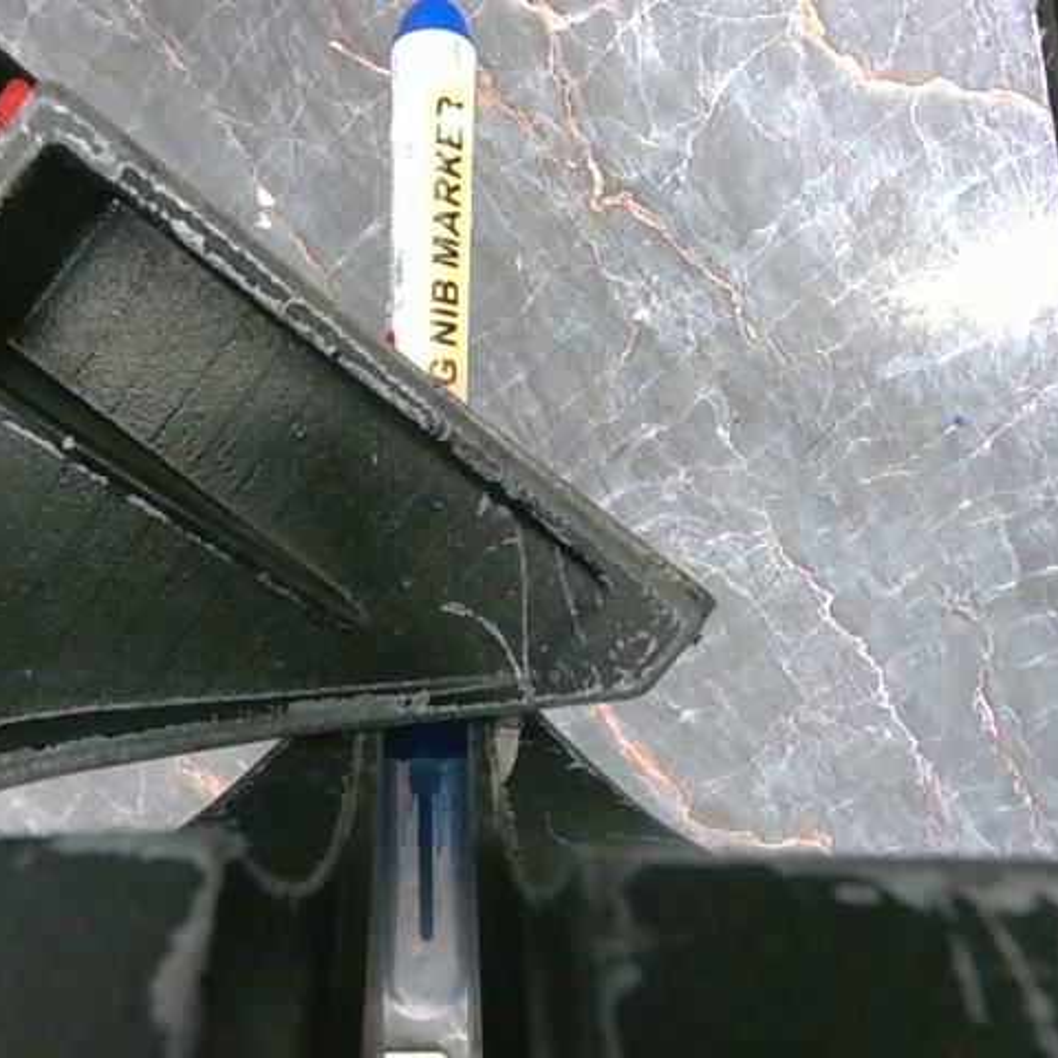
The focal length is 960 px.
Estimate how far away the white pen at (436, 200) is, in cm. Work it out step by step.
Actual size ≈ 1.1 cm
Edge pixels: (392, 200), (471, 200)
Size in the image = 471 − 392 = 79 px
Distance from the camera = focal length × actual size / size in the image = 960 × 1.1 / 79 = 13.4 cm
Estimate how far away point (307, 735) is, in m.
0.10
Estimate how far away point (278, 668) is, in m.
0.10
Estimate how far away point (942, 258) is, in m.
0.25
